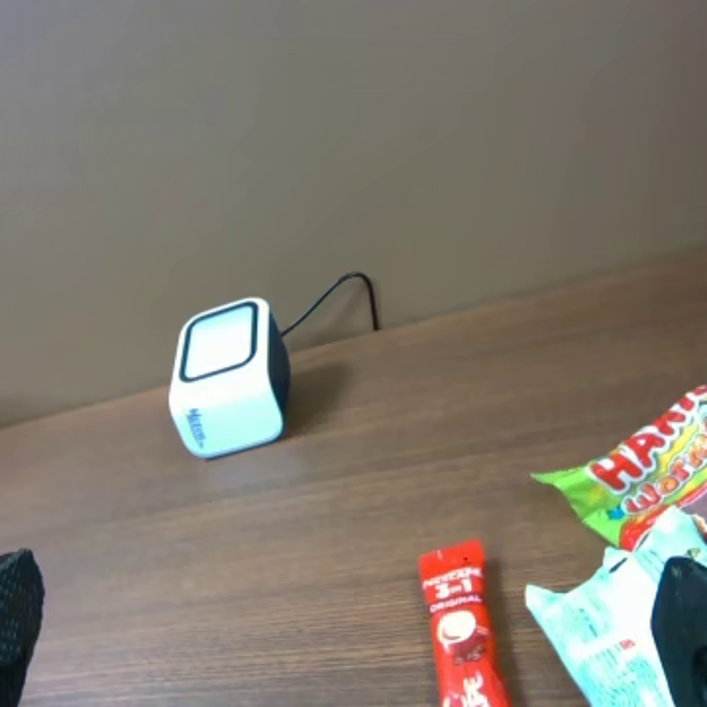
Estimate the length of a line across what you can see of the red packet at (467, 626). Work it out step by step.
Real size ≈ 2.7 cm
Edge pixels: (430, 632), (489, 623)
Size in the image = √((489 - 430)² + (632 - 623)²) = 60 px
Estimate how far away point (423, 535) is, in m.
0.371
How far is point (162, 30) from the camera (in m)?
0.539
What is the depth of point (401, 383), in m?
0.540
